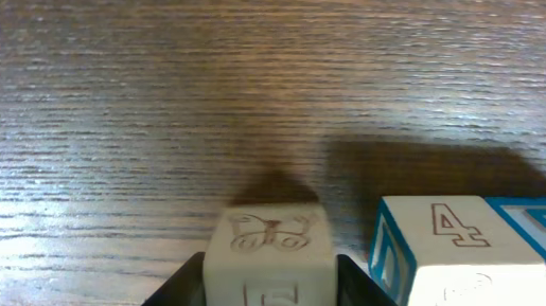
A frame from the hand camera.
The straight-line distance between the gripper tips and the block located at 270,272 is 19 millimetres.
